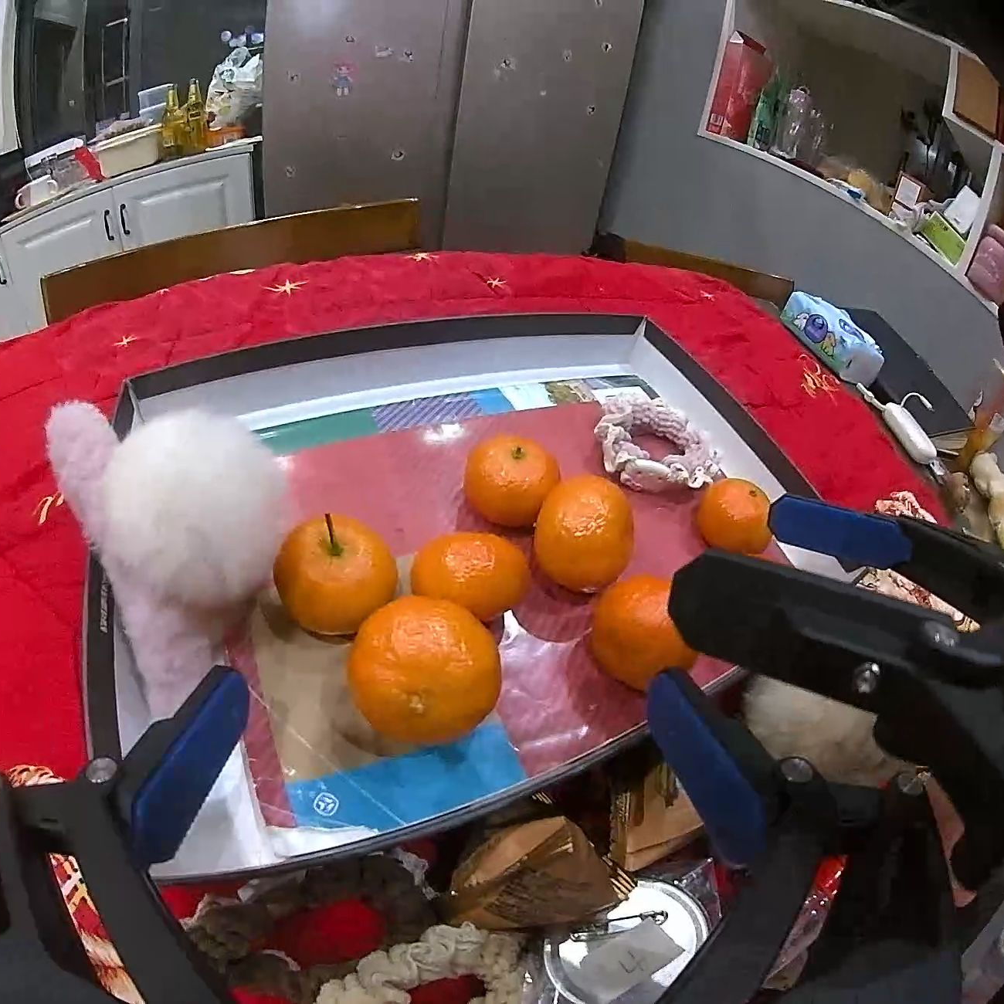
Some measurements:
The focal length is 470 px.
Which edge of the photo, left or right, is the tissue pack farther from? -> left
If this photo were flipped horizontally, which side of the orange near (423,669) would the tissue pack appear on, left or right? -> left
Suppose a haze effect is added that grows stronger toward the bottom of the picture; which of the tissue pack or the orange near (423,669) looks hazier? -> the orange
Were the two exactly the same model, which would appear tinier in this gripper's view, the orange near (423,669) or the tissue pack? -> the tissue pack
